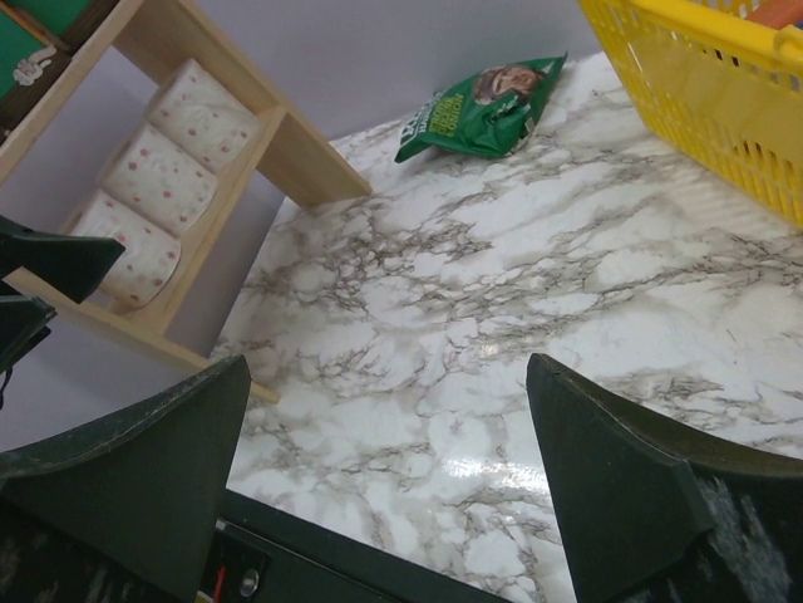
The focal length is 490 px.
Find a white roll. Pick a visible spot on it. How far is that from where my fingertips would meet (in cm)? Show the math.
Where the fingertips would meet: pixel (384, 369), depth ≈ 14.9 cm
White roll: pixel (148, 175), depth ≈ 62.8 cm
Ahead = object depth - fingertip depth = 62.8 - 14.9 = 47.9 cm
Right of the fingertips ≈ -32.3 cm
Down from the fingertips ≈ -18.5 cm
Straight-line distance = sqrt(ahead^2 + right^2 + down^2) = sqrt(47.9^2 + (-32.3)^2 + (-18.5)^2) = 60.7 cm
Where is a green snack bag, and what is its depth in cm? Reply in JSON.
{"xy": [486, 116], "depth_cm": 69.9}
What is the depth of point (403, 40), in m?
0.80
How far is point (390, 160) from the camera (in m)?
0.88
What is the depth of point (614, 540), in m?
0.09
